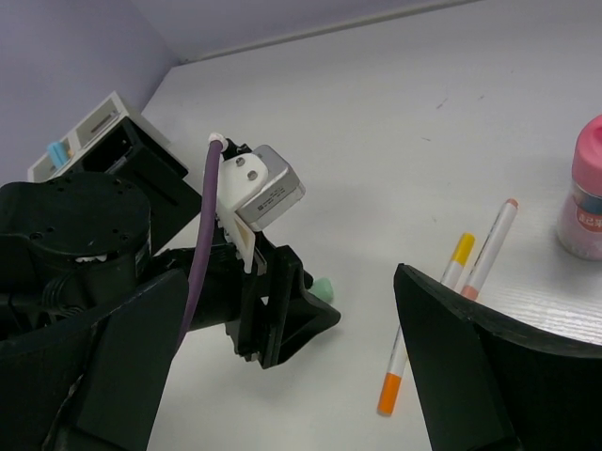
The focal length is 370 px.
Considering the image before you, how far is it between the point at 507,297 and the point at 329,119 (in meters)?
0.320

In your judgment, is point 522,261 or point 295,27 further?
point 295,27

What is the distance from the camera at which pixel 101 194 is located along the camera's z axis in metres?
0.183

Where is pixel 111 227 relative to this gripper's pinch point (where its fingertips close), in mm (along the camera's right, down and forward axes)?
(-85, -19, 25)

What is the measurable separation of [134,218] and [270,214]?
0.078m

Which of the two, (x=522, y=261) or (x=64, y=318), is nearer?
(x=64, y=318)

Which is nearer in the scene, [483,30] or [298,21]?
[483,30]

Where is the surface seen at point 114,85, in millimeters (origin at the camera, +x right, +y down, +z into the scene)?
(-393, -298, 767)

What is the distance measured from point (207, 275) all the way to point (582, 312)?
0.892 ft

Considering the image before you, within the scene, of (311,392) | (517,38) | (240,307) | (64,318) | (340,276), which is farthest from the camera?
(517,38)

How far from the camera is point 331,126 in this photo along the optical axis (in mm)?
499

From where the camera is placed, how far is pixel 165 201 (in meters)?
0.490

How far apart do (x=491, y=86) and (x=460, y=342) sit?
1.351 feet

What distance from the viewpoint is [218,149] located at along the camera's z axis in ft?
0.728

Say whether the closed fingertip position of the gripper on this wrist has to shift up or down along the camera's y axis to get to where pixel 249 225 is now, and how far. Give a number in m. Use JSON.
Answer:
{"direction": "up", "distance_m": 0.021}

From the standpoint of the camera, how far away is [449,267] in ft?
1.066

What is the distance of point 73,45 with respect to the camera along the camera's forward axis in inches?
27.43

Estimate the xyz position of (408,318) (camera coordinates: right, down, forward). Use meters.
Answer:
(0.037, 0.032, 0.129)

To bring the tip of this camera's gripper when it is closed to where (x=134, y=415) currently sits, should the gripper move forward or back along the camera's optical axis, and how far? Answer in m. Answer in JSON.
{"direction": "back", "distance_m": 0.046}

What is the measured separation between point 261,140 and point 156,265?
1.234 ft

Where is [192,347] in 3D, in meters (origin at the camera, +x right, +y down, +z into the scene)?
(-0.125, 0.135, 0.419)

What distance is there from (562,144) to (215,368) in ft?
1.329

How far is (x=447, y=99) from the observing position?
0.431 m

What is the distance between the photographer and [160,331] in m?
0.123

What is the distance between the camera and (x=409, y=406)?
291 millimetres

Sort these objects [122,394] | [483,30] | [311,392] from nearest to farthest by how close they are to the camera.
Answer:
[122,394] < [311,392] < [483,30]

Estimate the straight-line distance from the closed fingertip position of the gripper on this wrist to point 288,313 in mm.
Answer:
140
